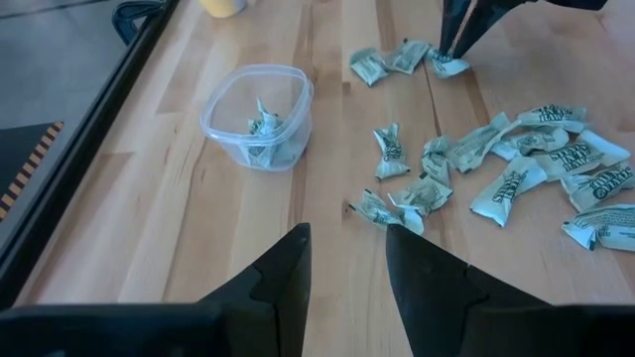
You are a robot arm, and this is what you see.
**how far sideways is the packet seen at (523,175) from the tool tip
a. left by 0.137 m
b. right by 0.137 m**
b

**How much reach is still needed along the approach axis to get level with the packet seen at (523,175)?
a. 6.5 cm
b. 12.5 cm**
b

